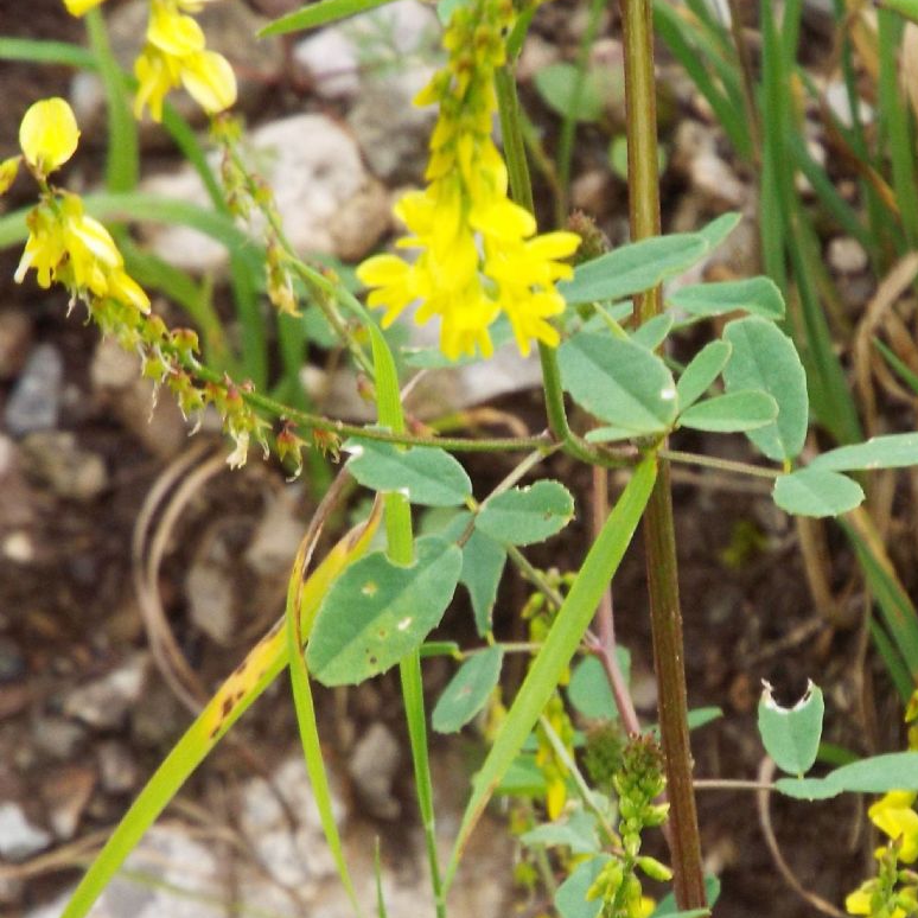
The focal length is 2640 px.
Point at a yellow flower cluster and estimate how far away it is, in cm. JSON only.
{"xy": [470, 205], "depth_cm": 23.2}
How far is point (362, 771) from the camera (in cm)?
44.5
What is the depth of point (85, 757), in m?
0.447
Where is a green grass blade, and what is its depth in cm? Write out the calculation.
Location: (560, 646)
Endpoints: (448, 880), (651, 458)
Size in the image = √((651 − 448)² + (880 − 458)²) = 468 px
Physical size ≈ 4.7 cm
Distance from the camera = focal length × physical size ÷ size in the image = 2640 × 4.7 ÷ 468 = 26.5 cm
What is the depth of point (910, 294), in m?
0.419
